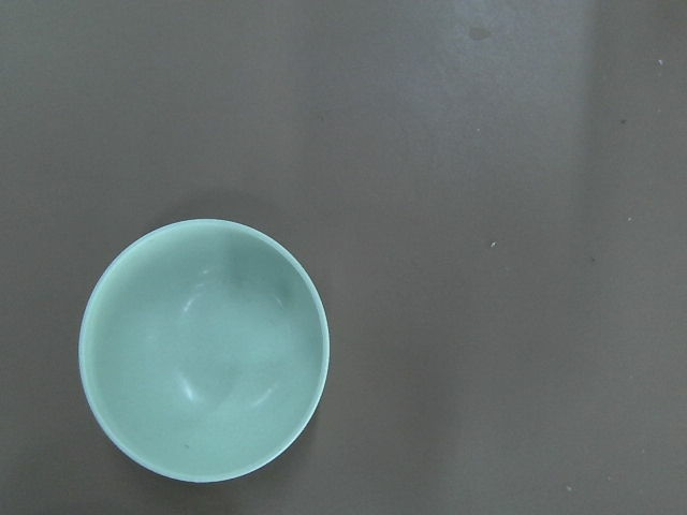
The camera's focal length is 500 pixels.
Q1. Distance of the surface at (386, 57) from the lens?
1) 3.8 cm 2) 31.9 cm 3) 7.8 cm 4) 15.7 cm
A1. 2

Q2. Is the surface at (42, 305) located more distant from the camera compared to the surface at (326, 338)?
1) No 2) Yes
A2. 2

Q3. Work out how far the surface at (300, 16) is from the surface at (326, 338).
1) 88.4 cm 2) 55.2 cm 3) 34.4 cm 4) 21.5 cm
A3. 4

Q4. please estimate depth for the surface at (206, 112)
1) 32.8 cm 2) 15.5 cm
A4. 1

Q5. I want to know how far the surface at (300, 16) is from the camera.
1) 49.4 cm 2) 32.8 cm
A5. 2

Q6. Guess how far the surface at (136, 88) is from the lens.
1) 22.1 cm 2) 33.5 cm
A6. 2

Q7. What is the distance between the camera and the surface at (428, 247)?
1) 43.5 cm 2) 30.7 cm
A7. 2

